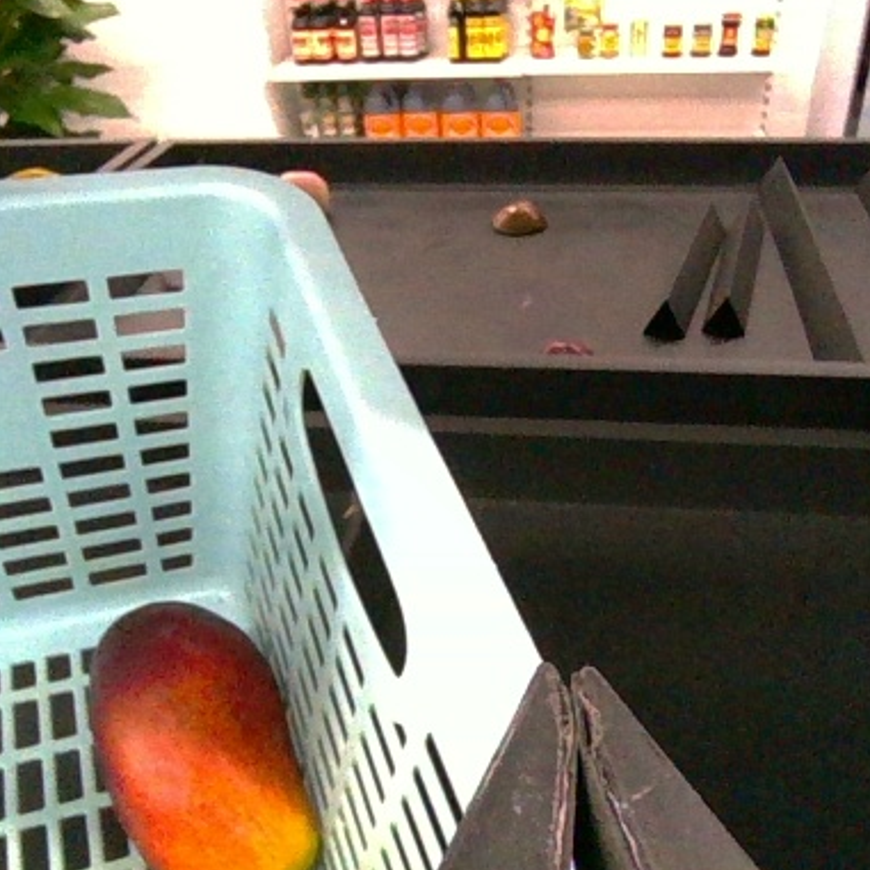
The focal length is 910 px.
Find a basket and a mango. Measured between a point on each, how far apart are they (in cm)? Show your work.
Basket: pixel (30, 387), depth ≈ 32.9 cm
Mango: pixel (188, 718), depth ≈ 31.1 cm
Offset in the image plane ≈ 13.2 cm
Depth offset = 32.9 - 31.1 = 1.8 cm
Distance = sqrt(offset in the image plane^2 + depth offset^2) = sqrt(13.2^2 + 1.8^2) = 13.3 cm
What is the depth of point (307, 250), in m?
0.29
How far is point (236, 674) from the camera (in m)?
0.33
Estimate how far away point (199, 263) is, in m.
0.32
